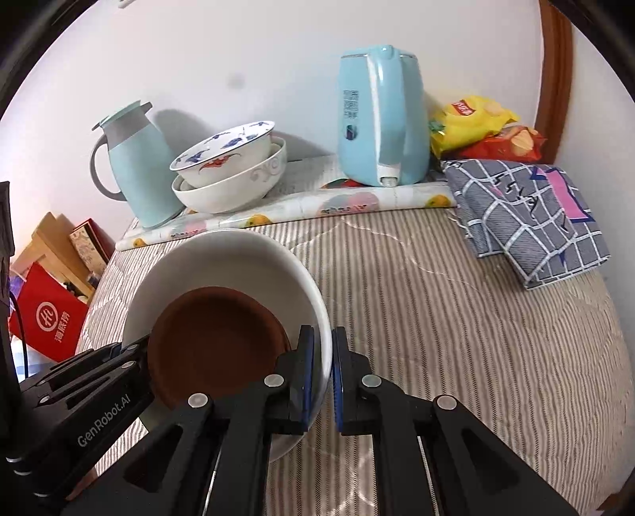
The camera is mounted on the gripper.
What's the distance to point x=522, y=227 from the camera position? 190 millimetres
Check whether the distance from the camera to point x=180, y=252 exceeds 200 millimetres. no
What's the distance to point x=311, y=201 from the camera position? 311 millimetres
